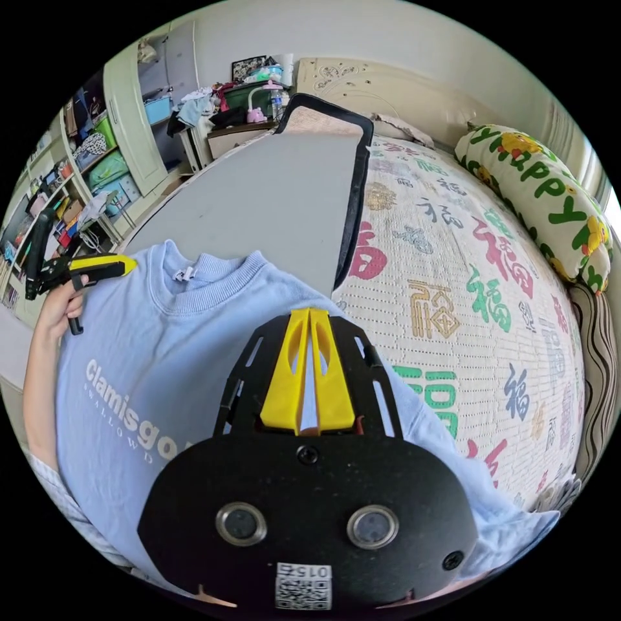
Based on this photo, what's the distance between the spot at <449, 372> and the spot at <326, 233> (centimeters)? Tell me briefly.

Somewhere around 25.2 cm.

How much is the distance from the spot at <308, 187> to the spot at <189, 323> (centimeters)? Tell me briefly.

34.4 cm or so.

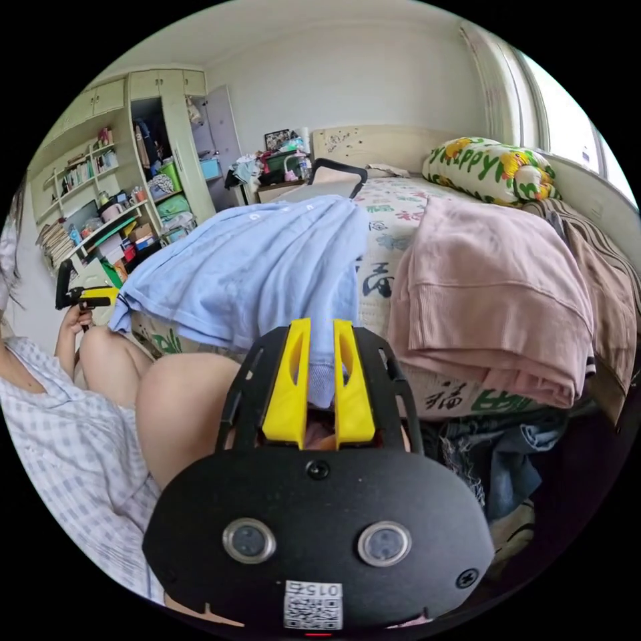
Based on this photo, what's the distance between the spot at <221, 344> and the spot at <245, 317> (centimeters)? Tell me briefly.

Somewhere around 7.2 cm.

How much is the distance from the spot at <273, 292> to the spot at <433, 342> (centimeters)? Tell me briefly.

22.0 cm or so.

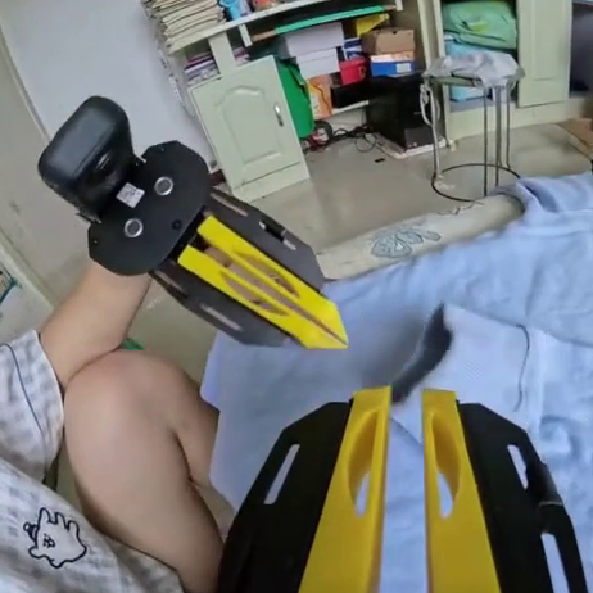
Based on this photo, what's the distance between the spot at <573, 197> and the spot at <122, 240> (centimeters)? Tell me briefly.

Somewhere around 53.2 cm.

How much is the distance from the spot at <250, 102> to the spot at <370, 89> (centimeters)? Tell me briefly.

74.7 cm or so.

